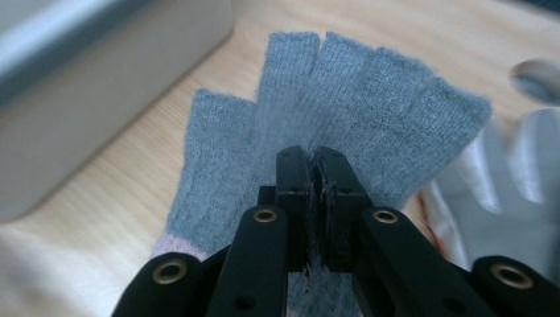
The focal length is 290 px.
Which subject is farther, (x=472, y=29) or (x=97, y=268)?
(x=472, y=29)

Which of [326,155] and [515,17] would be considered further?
[515,17]

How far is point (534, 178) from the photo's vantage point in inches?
6.59

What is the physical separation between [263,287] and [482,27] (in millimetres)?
323

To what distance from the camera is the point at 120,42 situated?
17.2 cm

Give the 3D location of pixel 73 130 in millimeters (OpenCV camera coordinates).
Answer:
(-131, -18, 182)

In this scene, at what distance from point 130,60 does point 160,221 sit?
107mm

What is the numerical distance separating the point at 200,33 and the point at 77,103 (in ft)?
0.339

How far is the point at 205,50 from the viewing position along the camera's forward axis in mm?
244

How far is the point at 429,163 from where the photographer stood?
0.125m

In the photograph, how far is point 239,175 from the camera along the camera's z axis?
0.471ft

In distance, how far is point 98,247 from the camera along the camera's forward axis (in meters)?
0.182

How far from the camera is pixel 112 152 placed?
0.212 meters

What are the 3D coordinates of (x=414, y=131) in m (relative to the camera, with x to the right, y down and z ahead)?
(0.062, -0.012, 0.133)

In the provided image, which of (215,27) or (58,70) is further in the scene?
(215,27)

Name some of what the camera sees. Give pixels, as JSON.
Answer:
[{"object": "pale pink cuff", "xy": [180, 246]}]

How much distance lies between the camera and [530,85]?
0.234 m

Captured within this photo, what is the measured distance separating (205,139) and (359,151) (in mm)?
84
